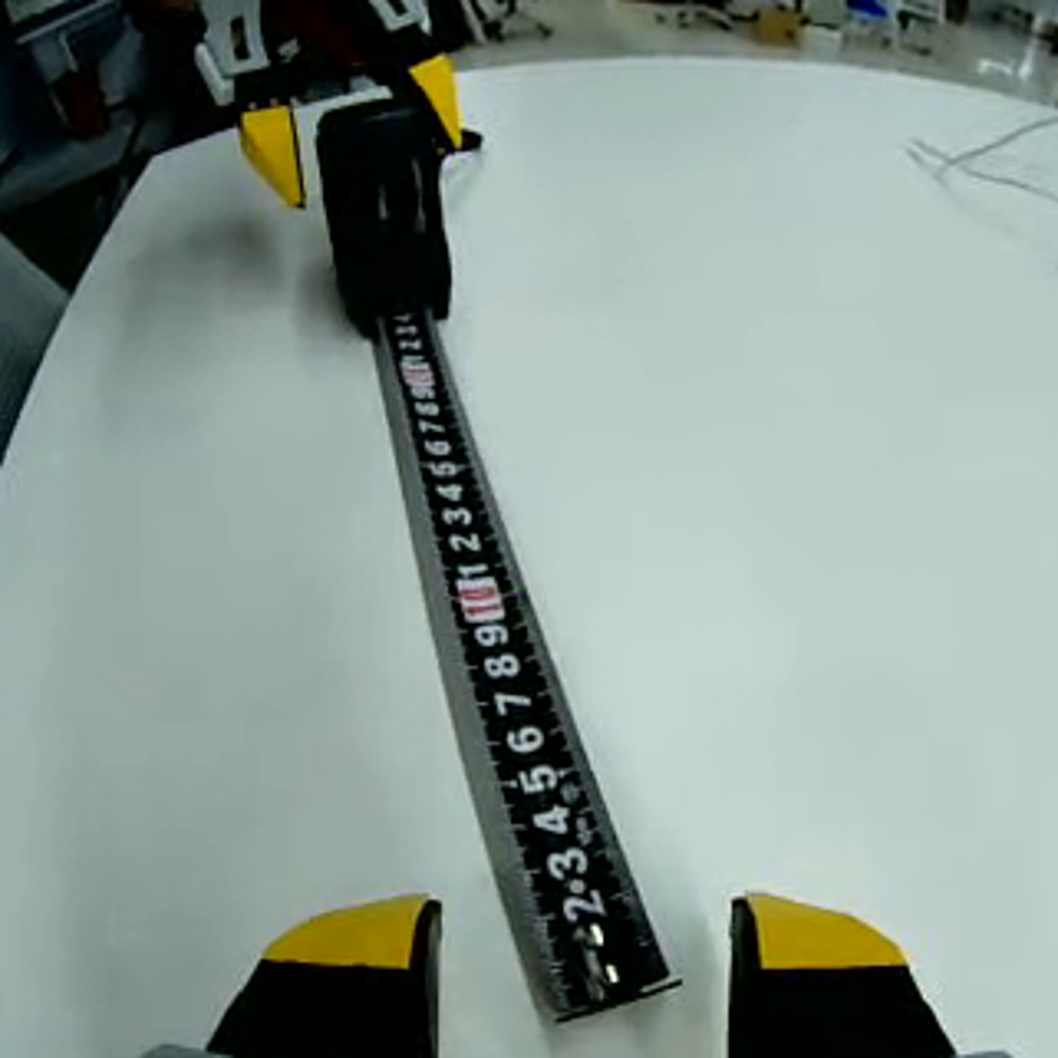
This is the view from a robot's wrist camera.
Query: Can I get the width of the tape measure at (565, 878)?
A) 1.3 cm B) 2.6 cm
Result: B)
